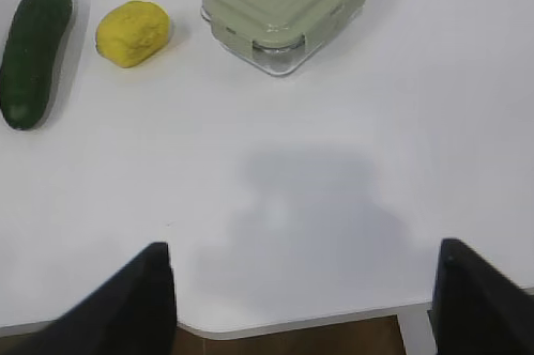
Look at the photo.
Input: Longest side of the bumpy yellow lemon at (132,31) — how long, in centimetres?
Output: 6.6 cm
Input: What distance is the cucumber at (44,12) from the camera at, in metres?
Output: 0.470 m
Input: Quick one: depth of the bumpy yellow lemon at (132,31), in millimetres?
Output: 450 mm
